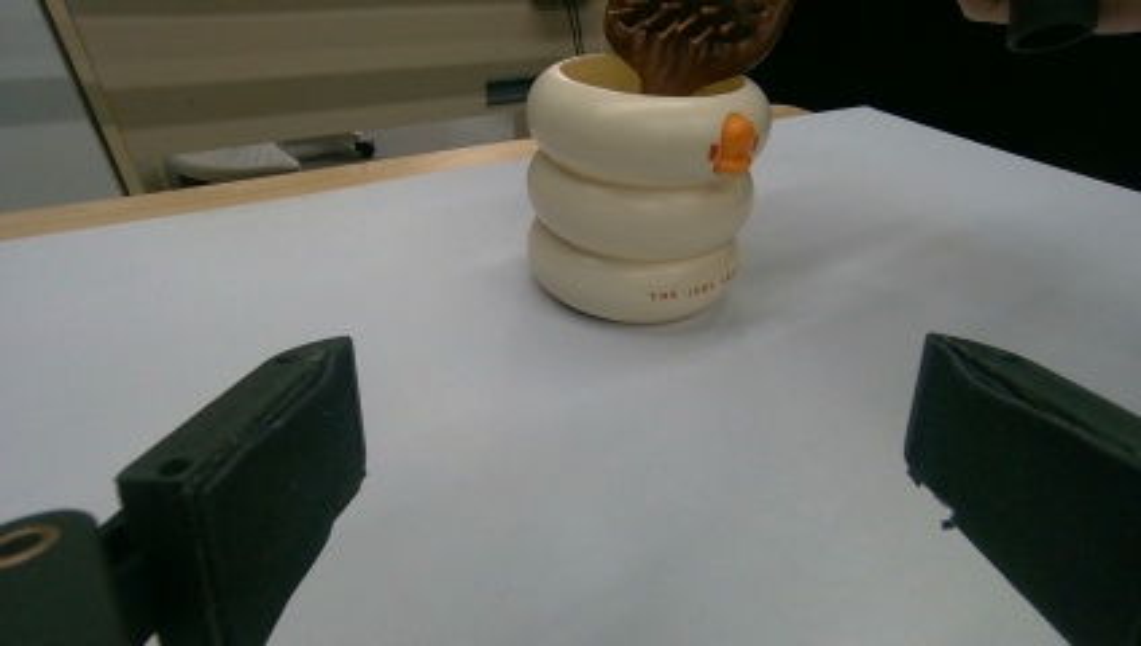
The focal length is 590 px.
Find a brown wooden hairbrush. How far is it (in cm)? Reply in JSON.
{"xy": [690, 44], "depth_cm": 23.9}
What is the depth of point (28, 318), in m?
0.25
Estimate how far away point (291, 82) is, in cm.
123.2
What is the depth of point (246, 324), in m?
0.26
